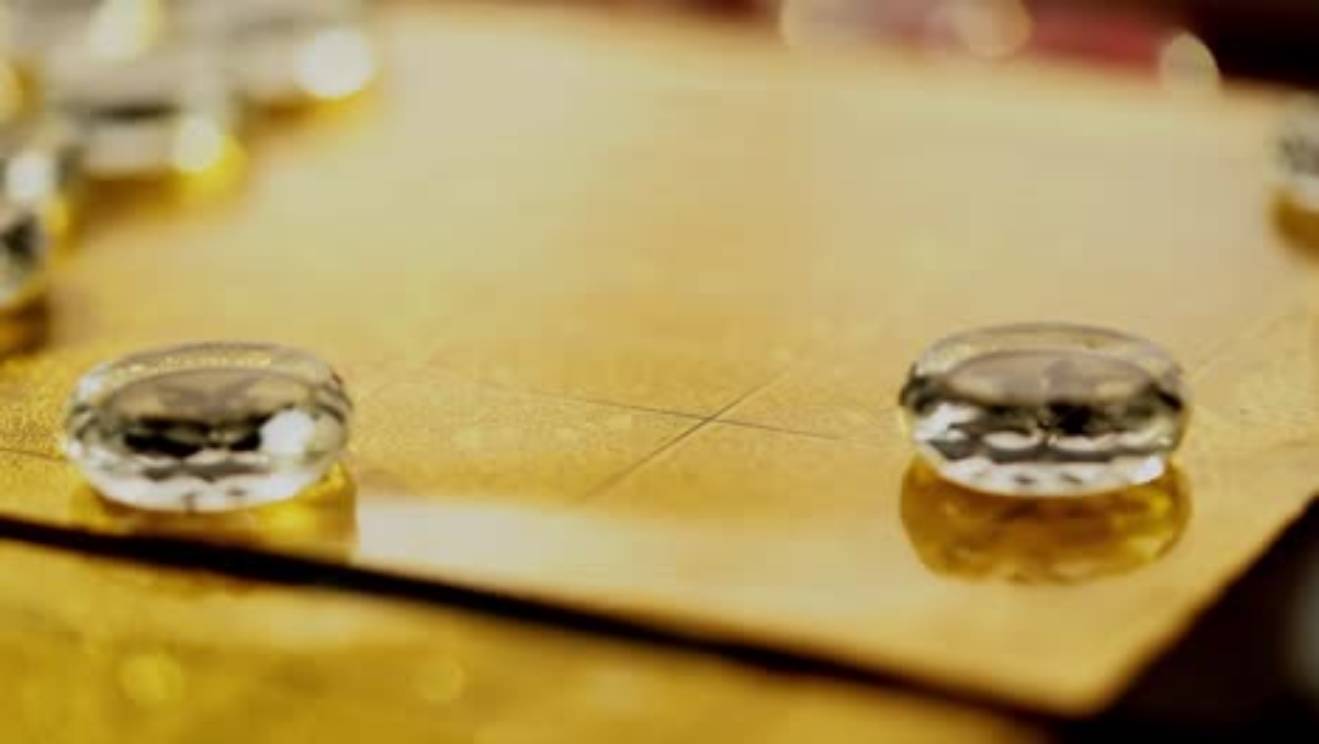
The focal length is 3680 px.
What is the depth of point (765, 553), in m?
0.226
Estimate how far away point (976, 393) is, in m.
0.233
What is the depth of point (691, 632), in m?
0.216
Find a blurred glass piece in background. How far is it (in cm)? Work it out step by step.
Location: (145, 111)
Opposite edges: (46, 94), (235, 125)
Apparent size = sqrt((235 - 46)^2 + (125 - 94)^2) = 192 px
Physical size: about 1.8 cm
Distance = focal length * physical size / apparent size = 3680 * 1.8 / 192 = 34.5 cm
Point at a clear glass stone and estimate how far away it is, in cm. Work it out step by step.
Location: (207, 426)
Opposite edges: (66, 435), (350, 415)
Apparent size = sqrt((350 - 66)^2 + (435 - 415)^2) = 285 px
Physical size: about 1.8 cm
Distance = focal length * physical size / apparent size = 3680 * 1.8 / 285 = 23.2 cm
